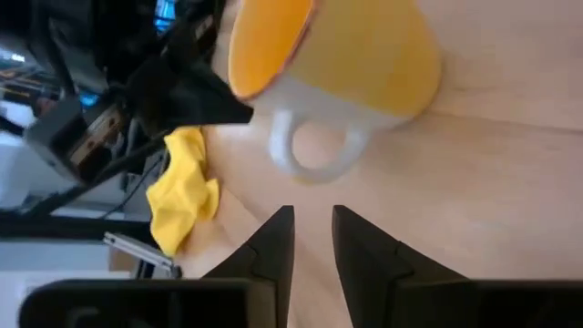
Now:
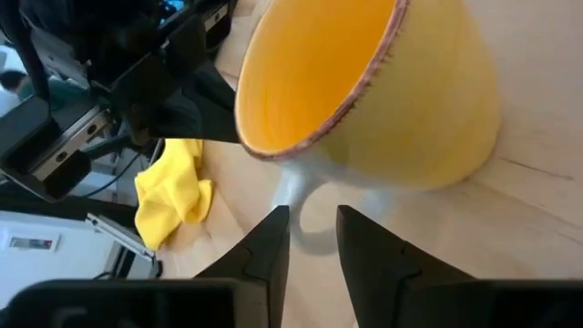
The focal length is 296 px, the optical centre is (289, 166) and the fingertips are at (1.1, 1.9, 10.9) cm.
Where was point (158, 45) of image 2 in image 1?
[159, 51]
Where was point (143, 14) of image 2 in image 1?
[145, 25]
